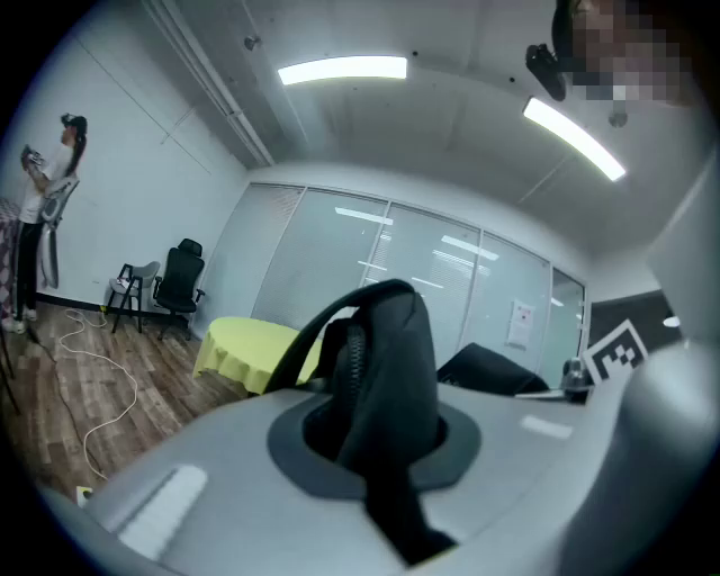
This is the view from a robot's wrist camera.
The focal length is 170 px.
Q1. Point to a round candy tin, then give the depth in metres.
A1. I'd need a view that shows the round candy tin, and this one doesn't.

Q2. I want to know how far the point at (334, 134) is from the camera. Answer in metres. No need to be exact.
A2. Approximately 2.2 m.

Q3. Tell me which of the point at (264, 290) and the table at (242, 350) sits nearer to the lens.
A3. The nearer one is the table at (242, 350).

